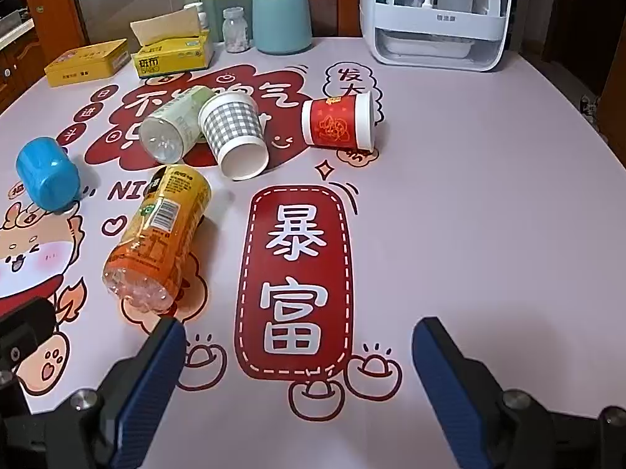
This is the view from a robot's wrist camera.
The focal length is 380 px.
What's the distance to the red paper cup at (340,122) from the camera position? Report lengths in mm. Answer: about 401 millimeters
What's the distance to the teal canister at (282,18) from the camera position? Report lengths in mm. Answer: about 606 millimeters
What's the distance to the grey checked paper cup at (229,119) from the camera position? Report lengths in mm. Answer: about 390 millimeters
